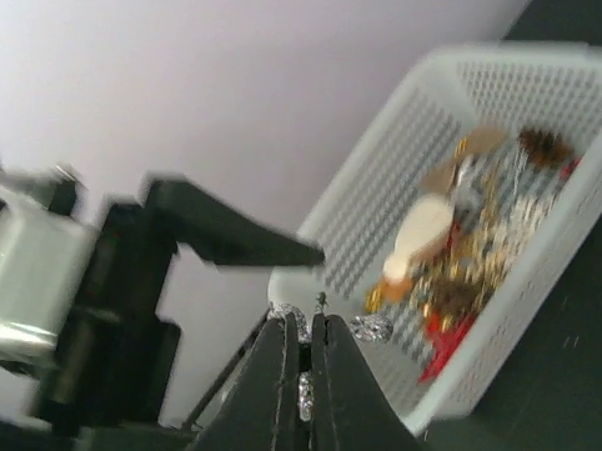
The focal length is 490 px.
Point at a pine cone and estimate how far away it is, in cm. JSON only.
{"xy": [546, 149], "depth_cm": 46.6}
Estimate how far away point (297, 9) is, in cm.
60.2
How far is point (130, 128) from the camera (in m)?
0.567
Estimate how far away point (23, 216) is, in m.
0.154
